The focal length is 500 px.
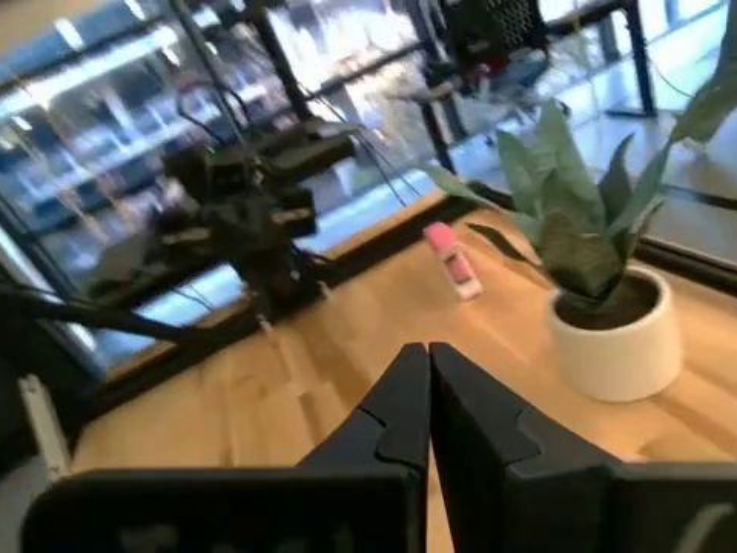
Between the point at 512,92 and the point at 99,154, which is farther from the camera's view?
the point at 99,154

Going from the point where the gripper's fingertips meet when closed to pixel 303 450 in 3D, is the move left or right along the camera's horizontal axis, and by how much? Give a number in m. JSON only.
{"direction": "left", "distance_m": 0.080}

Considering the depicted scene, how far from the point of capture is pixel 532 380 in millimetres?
458

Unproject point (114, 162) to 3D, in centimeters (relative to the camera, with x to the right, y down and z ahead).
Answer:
(-171.7, -77.3, 342.4)

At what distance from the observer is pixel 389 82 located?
3.44 m

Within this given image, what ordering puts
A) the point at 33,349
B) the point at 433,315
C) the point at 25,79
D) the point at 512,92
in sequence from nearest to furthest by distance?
the point at 433,315
the point at 33,349
the point at 512,92
the point at 25,79

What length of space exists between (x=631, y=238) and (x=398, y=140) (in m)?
3.30

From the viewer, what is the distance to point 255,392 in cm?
63.7

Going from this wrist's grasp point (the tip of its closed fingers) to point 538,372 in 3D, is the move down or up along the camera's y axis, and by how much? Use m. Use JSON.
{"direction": "down", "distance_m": 0.071}

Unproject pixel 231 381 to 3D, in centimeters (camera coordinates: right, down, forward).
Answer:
(-18.6, 14.3, 68.3)

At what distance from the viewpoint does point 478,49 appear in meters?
2.25

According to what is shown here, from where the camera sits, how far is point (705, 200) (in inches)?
84.58

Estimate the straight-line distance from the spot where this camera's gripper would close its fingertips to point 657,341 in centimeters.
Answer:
33.3

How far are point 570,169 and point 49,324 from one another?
2.431 ft

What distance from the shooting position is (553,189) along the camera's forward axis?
0.37 metres

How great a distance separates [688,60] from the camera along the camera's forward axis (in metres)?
3.31

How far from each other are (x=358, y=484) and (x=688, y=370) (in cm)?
45.0

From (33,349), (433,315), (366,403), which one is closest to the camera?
(366,403)

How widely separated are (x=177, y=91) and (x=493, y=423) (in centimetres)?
382.4

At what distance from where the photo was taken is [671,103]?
293.8cm

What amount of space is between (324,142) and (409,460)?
110.9 cm

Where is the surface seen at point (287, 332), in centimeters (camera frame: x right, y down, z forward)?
(-11.7, 8.2, 73.8)

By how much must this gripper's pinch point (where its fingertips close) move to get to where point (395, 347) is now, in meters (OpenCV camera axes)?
(0.018, 0.066, 0.484)

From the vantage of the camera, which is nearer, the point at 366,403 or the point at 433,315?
the point at 366,403

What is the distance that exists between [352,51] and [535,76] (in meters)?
1.37

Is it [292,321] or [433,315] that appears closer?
[433,315]

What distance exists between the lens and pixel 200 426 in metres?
0.62
